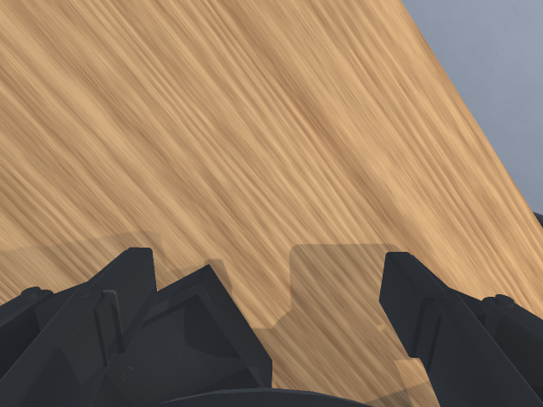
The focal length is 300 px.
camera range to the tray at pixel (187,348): 216 mm
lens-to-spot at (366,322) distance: 212 mm
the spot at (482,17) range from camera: 473 mm
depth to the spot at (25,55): 174 mm
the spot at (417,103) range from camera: 178 mm
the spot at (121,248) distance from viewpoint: 201 mm
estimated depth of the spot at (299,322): 213 mm
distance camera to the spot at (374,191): 190 mm
